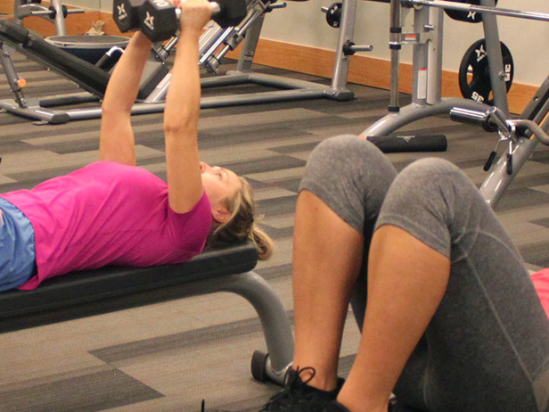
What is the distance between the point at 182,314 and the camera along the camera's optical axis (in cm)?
304

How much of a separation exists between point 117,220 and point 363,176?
2.29 ft

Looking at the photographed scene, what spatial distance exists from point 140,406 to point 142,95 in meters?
3.19

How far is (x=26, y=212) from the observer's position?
86.6 inches

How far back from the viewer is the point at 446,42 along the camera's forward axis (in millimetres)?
5902

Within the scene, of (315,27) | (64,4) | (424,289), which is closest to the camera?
(424,289)

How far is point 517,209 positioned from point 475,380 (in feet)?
8.22

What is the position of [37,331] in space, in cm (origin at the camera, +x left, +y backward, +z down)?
(53, -293, 28)

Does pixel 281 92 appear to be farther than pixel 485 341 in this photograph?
Yes

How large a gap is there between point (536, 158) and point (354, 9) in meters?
1.36

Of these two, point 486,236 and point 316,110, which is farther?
point 316,110

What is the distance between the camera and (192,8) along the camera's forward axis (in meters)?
2.26

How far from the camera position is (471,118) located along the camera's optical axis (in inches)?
164

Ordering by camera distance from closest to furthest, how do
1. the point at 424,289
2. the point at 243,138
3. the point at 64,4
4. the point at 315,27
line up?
the point at 424,289 < the point at 243,138 < the point at 315,27 < the point at 64,4

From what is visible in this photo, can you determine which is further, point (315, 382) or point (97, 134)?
point (97, 134)

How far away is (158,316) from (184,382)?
17.1 inches

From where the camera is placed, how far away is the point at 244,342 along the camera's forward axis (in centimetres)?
285

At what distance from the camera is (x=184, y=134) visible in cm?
217

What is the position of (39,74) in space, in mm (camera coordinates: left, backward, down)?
(1198, -6713, -670)

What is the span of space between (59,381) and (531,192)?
6.79ft

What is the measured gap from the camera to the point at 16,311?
6.85 feet

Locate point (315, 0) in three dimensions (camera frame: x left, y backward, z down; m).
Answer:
(-0.20, -6.59, -1.01)

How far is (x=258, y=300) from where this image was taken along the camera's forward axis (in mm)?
2454
